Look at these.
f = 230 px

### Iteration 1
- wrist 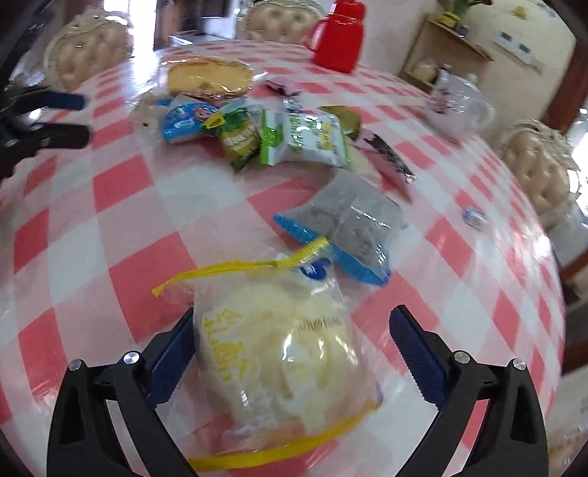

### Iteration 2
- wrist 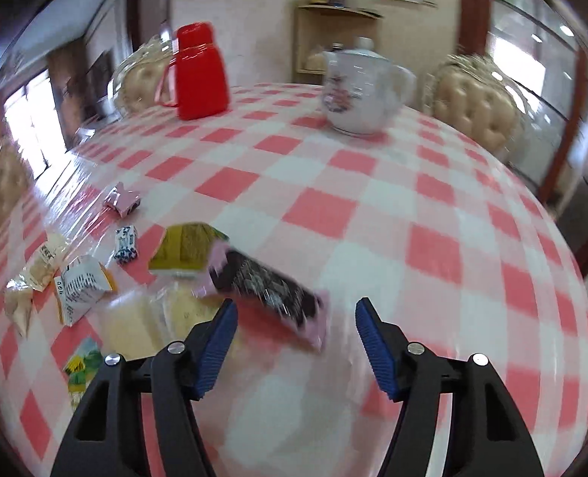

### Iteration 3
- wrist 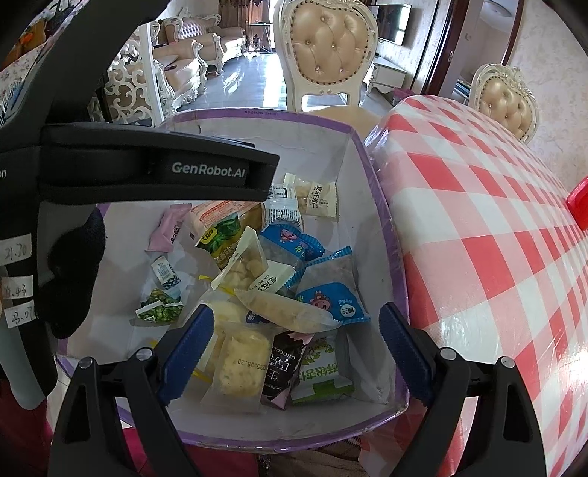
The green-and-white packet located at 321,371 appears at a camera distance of 185 millimetres.
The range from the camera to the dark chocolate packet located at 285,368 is 172 millimetres.
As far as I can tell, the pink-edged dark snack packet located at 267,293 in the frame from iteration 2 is 120 millimetres from the camera.
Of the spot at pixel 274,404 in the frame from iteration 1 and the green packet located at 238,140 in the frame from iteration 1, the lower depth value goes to the spot at pixel 274,404 in the frame from iteration 1.
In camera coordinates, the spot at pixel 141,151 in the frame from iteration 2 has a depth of 329 millimetres.
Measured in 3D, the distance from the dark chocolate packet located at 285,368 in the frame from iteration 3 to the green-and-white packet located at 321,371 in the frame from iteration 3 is 38 millimetres.
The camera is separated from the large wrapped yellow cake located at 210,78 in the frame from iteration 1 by 186 millimetres.
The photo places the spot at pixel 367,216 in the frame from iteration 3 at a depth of 222 millimetres.
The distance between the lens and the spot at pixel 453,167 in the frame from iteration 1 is 299 millimetres.
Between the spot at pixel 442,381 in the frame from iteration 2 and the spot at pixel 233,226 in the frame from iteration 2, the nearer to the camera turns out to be the spot at pixel 442,381 in the frame from iteration 2.
